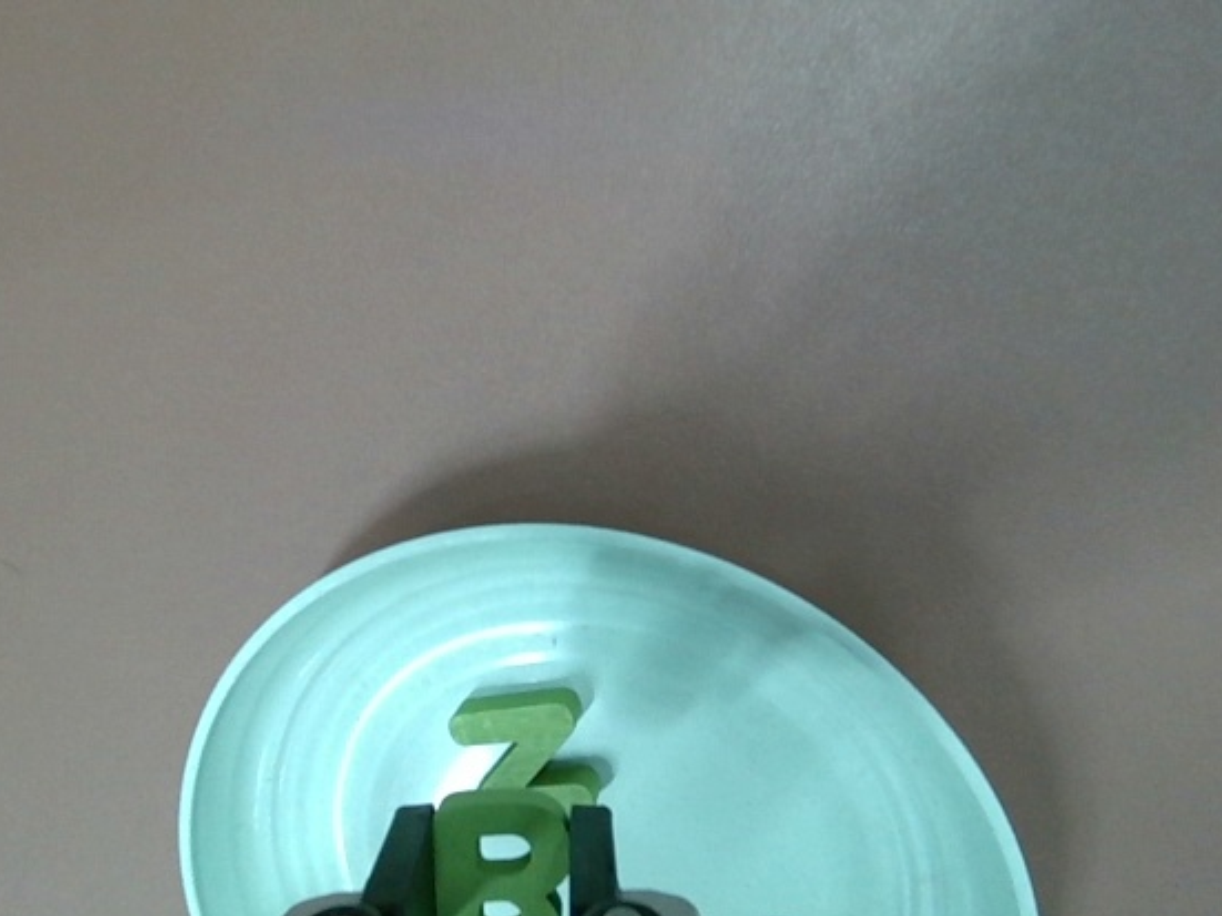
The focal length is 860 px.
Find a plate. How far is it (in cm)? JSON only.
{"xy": [788, 786], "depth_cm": 19.4}
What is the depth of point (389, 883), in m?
0.129
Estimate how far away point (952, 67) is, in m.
0.156
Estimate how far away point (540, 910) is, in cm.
15.1
